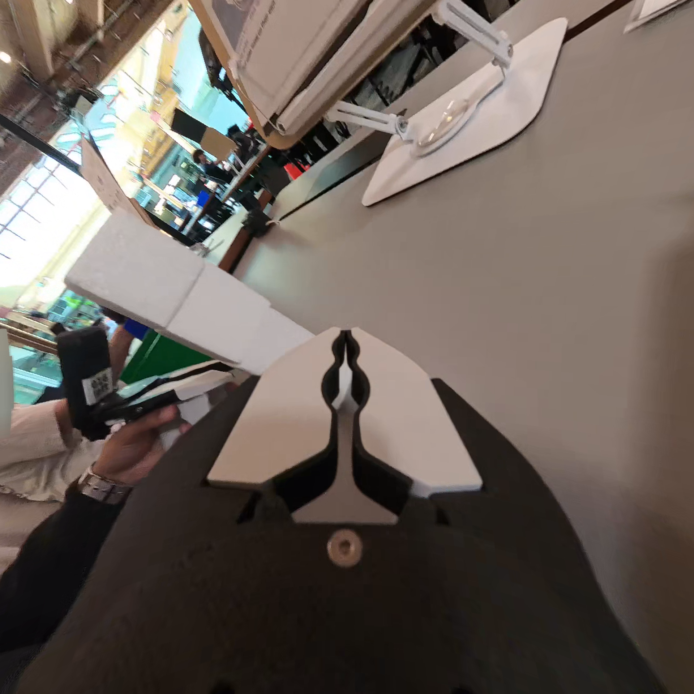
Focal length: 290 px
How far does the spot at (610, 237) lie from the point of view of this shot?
16.6 centimeters
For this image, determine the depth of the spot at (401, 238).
31.5 centimeters
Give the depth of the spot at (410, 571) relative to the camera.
4.8 centimeters
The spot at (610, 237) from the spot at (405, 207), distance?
21.5 centimeters
